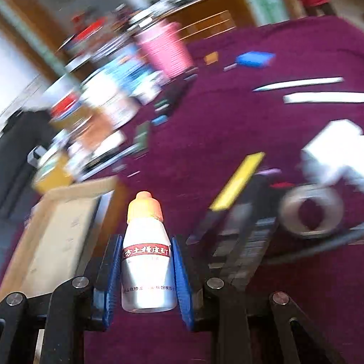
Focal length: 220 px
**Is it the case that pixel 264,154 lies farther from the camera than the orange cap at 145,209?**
Yes

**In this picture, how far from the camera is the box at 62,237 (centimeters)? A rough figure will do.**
I'd estimate 33 centimeters.

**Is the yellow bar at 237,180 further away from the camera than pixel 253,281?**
Yes

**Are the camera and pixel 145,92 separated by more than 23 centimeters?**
Yes

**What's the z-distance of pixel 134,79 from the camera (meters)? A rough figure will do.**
Estimated at 0.49 meters.

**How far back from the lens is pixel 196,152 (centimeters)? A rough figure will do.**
Roughly 32 centimeters.

